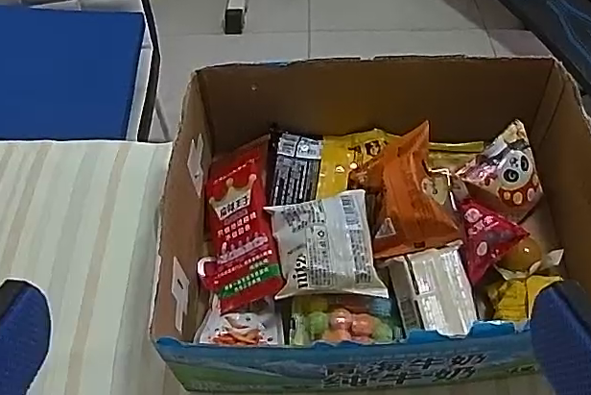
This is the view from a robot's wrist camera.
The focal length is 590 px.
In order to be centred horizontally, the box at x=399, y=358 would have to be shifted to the left.
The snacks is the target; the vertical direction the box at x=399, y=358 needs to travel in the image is up.
